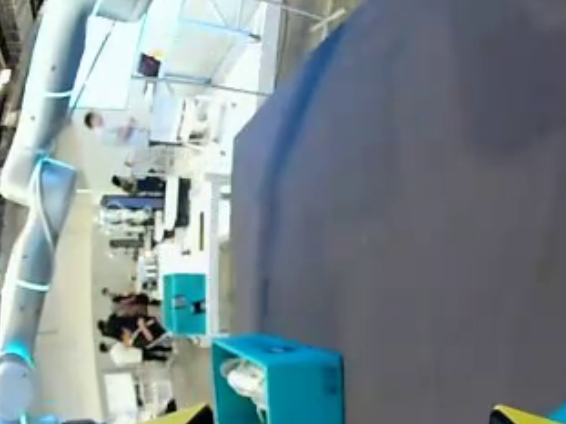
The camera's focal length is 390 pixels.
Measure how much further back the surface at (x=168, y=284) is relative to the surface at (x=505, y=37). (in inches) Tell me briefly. 55.6 inches.
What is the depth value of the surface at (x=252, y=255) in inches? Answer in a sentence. It's about 41.5 inches away.
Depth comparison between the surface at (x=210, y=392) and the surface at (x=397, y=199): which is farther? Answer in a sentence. The surface at (x=210, y=392) is the farther one.
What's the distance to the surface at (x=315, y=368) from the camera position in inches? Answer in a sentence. It's 23.2 inches away.
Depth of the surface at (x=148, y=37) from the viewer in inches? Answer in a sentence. The camera is 150.9 inches from the surface at (x=148, y=37).
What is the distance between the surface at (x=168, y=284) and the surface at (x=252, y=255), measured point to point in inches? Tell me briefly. Straight line: 35.1 inches.
